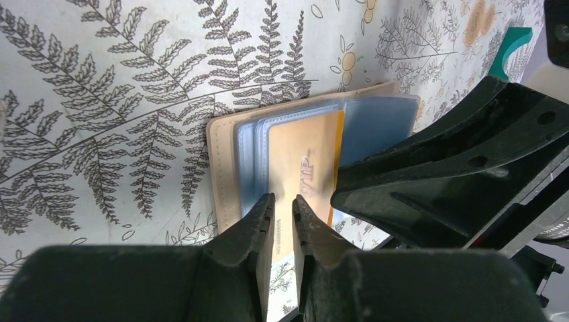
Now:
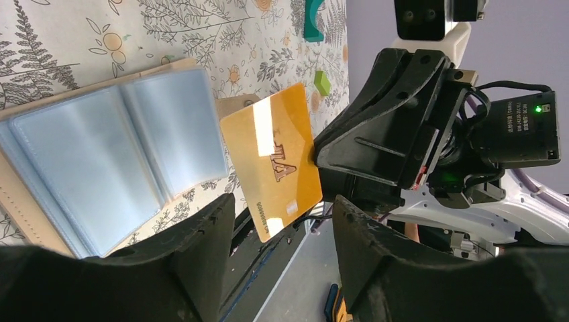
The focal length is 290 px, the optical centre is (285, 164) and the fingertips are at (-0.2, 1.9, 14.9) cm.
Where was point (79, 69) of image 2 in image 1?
[316, 85]
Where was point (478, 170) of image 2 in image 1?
out of view
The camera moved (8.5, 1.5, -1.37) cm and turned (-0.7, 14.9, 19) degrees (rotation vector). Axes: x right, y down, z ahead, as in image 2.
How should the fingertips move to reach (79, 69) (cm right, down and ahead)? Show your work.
Match in image 1: (316, 85)
Lens distortion: small
Corrected for the turn = (316, 85) rotated by (0.7, -14.9, -19) degrees = (213, 86)
Disparity in x = 213 − 79 = 134 px
Pixels from centre = 213 − 285 = -72 px
Depth = (focal length × move right − pixels from centre × move ahead) ÷ disparity = (290 × 8.5 − (-72) × (-1.37)) ÷ 134 = (2465 − 98.64) ÷ 134 = 2366.36 ÷ 134 = 17.7 cm
Right of the camera ≈ -12.8 cm
Down from the camera ≈ -5.8 cm
From the fingertips = (right, down, depth) − fingertips = (-12.8, -5.8, 17.7) − (-0.2, 1.9, 14.9) = (-12.6, -7.7, 2.8) cm
If I closed now, would that point be between the fingertips? no
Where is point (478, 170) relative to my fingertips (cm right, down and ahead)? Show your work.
Match in image 1: out of view, so can't triangulate
Depth ≈ 29.3 cm
Right of the camera ≈ 19.7 cm
Down from the camera ≈ 0.6 cm
From the fingertips = (right, down, depth) − fingertips = (19.7, 0.6, 29.3) − (-0.2, 1.9, 14.9) = (19.9, -1.3, 14.4) cm
If I closed now, would that point be between the fingertips? no
